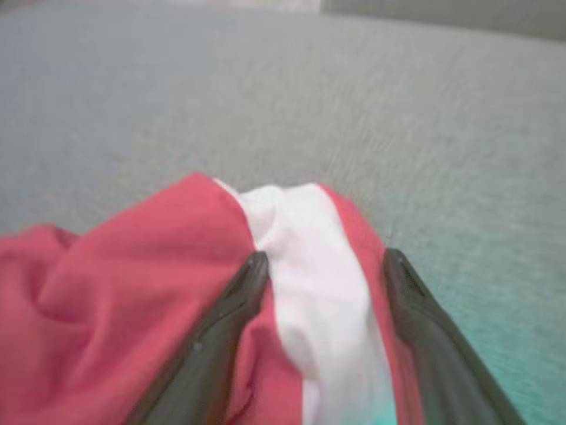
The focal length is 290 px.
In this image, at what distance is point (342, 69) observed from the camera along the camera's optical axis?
6.99 inches

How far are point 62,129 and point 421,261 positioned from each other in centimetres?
26.1

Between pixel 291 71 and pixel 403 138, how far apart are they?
0.090 m

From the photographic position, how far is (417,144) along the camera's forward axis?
0.134m

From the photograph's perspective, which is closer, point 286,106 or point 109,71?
point 286,106

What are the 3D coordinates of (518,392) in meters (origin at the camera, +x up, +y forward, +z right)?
(-0.057, 0.078, 0.075)

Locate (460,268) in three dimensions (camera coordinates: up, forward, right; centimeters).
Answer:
(-2.1, 10.1, 6.7)

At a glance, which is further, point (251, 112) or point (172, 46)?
point (172, 46)

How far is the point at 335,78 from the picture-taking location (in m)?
0.175

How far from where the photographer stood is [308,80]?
18.0 cm

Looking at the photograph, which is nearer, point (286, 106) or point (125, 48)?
point (286, 106)

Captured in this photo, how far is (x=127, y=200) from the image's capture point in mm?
174

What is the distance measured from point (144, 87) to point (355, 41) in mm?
151

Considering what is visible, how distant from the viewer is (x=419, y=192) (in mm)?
121

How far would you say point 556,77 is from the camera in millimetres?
133

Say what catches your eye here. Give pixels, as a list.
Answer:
- white band (320, 294)

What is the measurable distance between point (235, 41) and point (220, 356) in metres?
0.223

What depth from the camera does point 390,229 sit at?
11.7 centimetres
